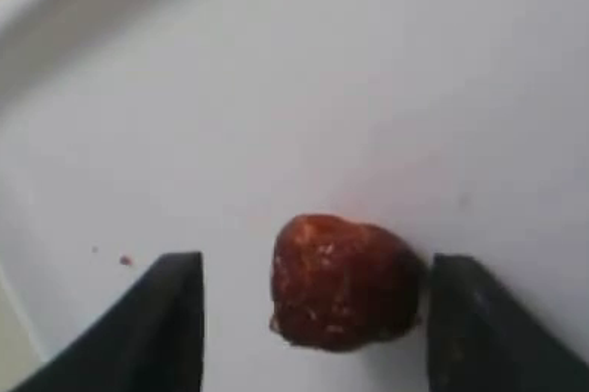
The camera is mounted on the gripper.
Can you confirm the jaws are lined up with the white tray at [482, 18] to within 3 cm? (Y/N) N
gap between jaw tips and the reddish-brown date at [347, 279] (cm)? 0.7 cm
